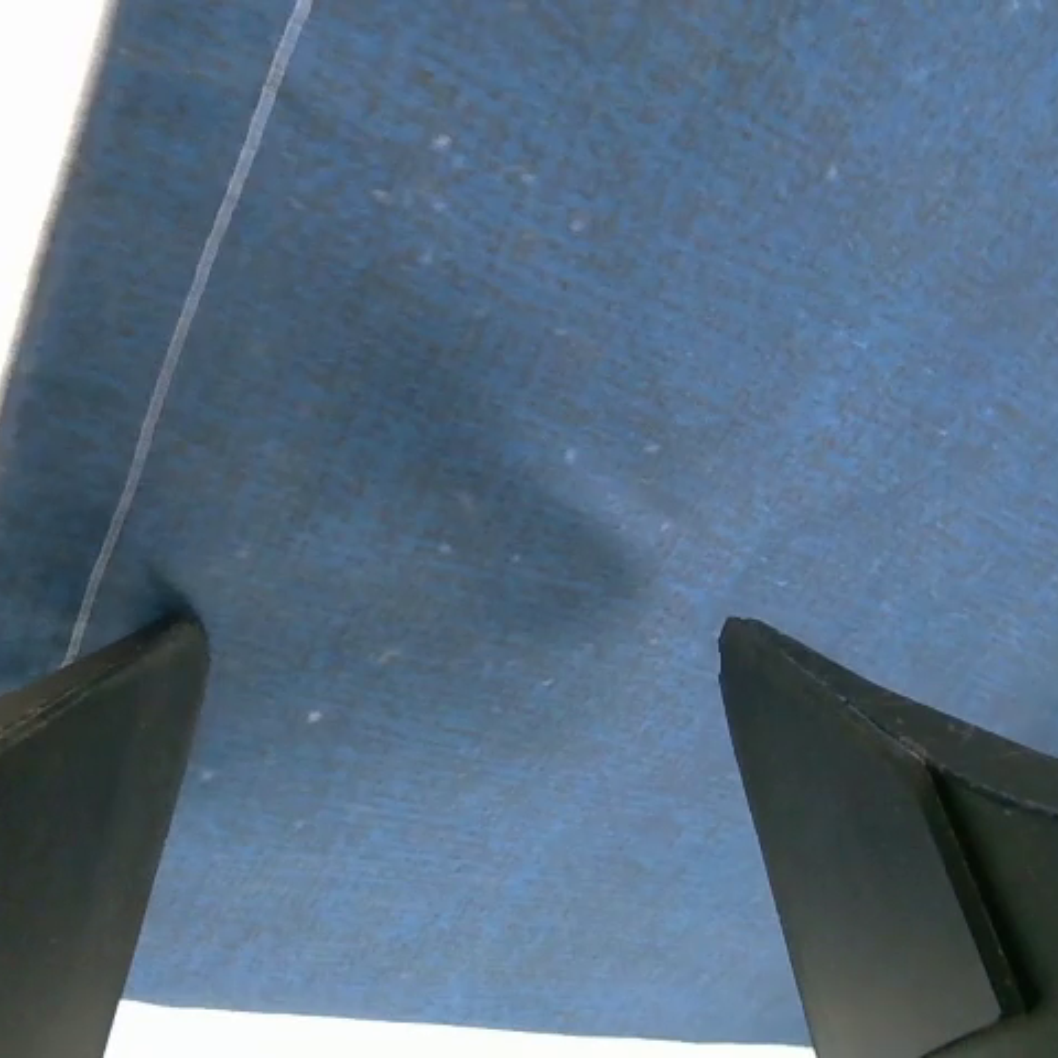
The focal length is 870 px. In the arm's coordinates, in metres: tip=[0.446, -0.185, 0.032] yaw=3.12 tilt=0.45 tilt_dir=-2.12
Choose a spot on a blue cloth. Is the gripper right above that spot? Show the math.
Blue cloth: pixel (627, 325)
Going straight down, the gripper lands at: (448, 606)
Gap right in the picture ≈ 0.030 m
Gap up in the picture ≈ 0.050 m
Picture right, in the arm's axes = (cos(yaw), sin(yaw)) = (cos(3.12), sin(3.12)) = (-1.000, 0.022)
Picture up, in the arm's axes = (-sin(yaw), cos(yaw)) = (-0.022, -1.000)
Move = gap right × picture right + gap up × picture up = 0.030 × (-1.000, 0.022) + 0.050 × (-0.022, -1.000) = (-0.031, -0.049) m
Goal = tip + move = (0.446, -0.185) + (-0.031, -0.049) = (0.415, -0.234) m
Distance to move = √((-0.031)² + (-0.049)²) = 0.058 m
Lined up (within 0.02 m)? 0.058 ≥ 0.02, so no
